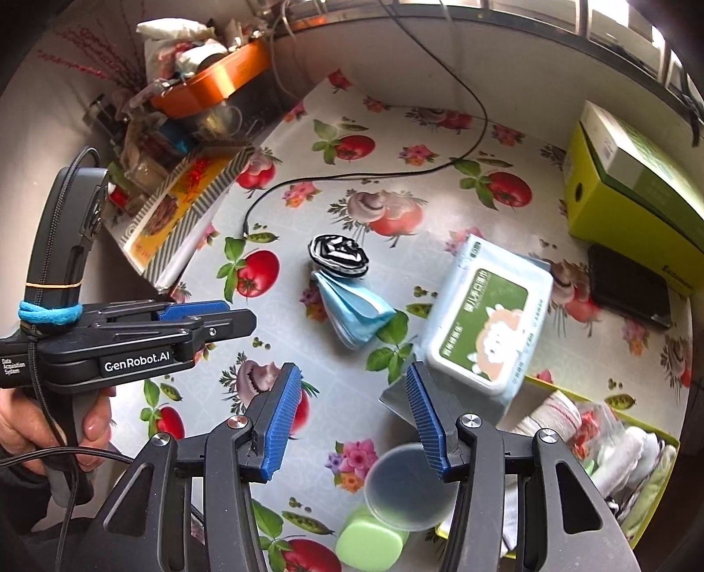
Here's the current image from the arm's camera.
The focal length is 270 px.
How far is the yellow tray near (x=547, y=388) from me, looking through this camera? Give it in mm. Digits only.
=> 178
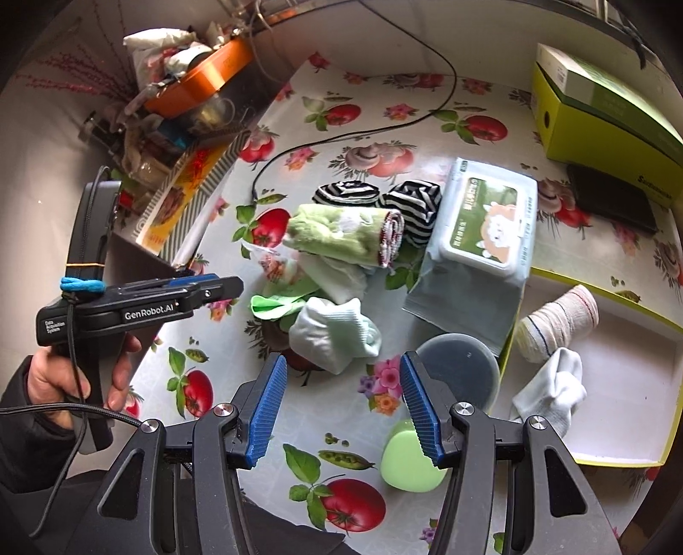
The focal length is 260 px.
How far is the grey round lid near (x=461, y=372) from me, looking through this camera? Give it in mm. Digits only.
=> 165
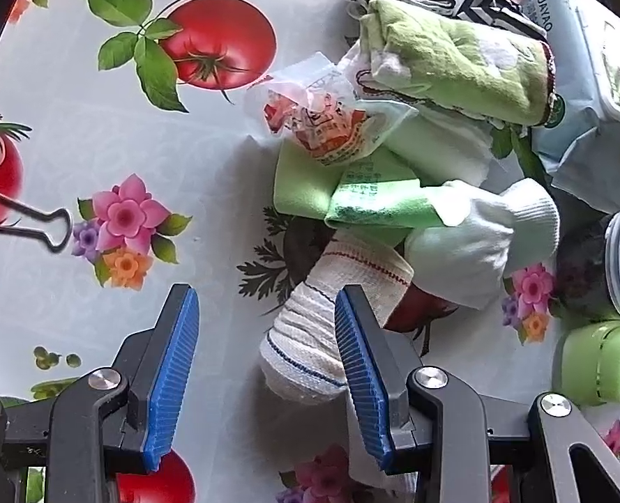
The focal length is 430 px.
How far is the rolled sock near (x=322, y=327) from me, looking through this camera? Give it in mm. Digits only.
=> 180
